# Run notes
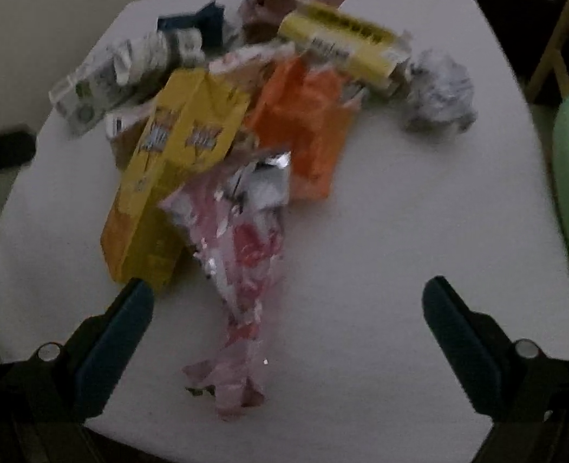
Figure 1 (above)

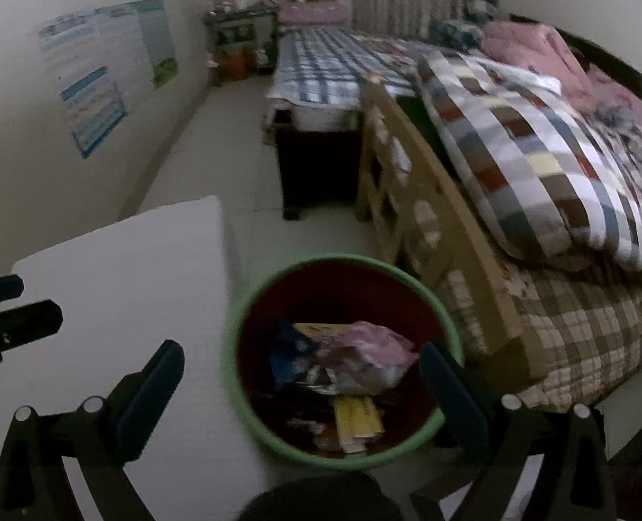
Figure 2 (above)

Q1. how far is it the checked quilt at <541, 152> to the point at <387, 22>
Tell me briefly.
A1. roughly 284.6 centimetres

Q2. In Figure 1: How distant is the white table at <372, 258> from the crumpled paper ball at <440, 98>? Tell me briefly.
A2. Estimated: 12.5 centimetres.

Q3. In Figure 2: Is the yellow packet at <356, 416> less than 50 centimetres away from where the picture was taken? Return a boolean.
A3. True

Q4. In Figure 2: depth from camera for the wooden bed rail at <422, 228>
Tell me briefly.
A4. About 48.1 centimetres from the camera.

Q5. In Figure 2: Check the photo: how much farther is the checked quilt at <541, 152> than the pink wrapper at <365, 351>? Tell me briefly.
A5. Close to 6.2 centimetres.

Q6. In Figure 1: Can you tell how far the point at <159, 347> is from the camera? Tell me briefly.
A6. I'd say 20.9 centimetres.

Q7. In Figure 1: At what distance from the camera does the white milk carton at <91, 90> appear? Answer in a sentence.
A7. The camera is 27.1 centimetres from the white milk carton at <91, 90>.

